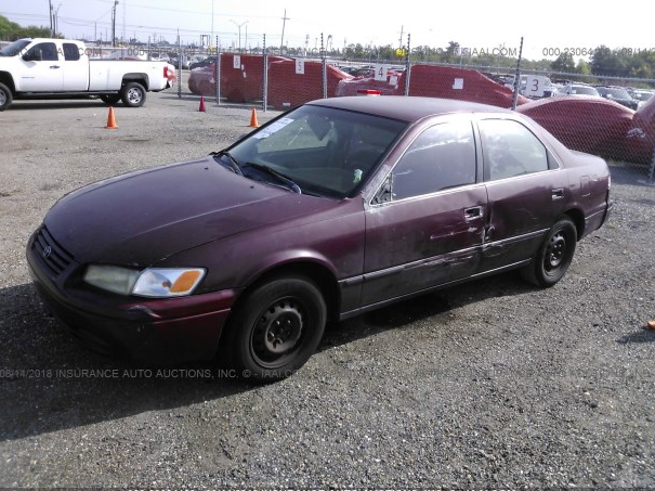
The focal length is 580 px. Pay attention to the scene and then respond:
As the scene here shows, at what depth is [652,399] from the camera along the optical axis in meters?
3.57

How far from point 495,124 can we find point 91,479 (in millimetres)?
3680

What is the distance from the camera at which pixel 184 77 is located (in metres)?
38.9

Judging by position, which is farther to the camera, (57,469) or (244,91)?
(244,91)

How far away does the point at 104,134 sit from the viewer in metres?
12.1

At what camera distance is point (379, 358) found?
12.4 ft

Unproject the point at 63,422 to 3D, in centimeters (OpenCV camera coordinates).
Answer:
(-135, 90, 295)

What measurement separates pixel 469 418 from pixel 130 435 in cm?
182

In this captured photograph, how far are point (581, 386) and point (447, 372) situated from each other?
0.84 metres

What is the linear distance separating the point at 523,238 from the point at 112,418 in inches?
130

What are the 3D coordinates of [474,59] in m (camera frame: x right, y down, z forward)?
(10.84, -13.71, 42.33)

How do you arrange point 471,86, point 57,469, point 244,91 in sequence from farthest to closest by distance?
point 244,91 > point 471,86 > point 57,469

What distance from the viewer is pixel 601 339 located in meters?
4.30

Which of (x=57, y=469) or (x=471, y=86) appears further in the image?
(x=471, y=86)

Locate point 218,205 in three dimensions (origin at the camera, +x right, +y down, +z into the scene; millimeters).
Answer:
(-651, -239, 3426)

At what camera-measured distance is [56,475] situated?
2.60 metres

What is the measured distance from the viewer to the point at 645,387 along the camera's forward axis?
3.71m

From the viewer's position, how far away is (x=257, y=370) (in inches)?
130

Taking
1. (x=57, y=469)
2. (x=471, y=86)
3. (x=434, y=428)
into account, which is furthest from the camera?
(x=471, y=86)

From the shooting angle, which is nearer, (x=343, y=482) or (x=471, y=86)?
(x=343, y=482)

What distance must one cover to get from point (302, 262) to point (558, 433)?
1691mm

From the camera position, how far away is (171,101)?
2129cm

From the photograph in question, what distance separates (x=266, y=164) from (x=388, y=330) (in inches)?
58.7
